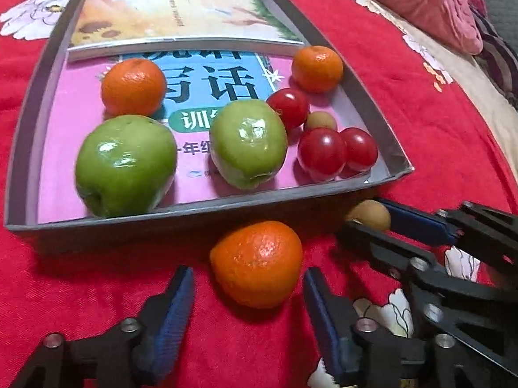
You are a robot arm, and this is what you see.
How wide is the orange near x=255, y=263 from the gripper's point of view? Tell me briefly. That'd be about 3.9 cm.
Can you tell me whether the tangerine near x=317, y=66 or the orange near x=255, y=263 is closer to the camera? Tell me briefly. It's the orange.
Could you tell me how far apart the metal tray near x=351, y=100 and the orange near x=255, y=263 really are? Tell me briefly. About 16.0 cm apart.
